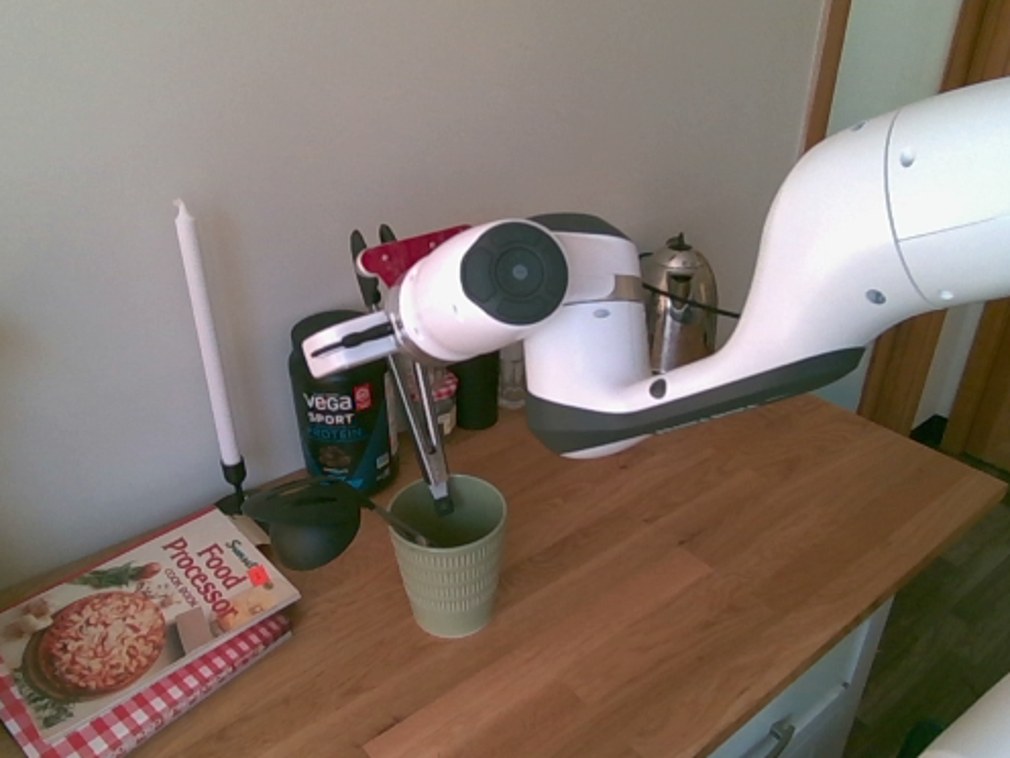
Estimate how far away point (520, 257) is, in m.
0.529
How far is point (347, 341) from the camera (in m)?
0.645
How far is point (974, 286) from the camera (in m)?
0.418
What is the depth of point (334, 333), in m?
0.661
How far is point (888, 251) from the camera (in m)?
0.413
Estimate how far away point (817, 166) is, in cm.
44.0
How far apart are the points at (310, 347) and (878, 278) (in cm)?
44.8
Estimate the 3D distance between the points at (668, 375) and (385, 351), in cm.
24.7
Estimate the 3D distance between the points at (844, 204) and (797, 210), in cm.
2.8
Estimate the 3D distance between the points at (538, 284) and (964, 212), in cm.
24.2
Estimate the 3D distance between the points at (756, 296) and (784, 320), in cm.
2.4
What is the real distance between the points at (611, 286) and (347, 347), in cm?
21.6
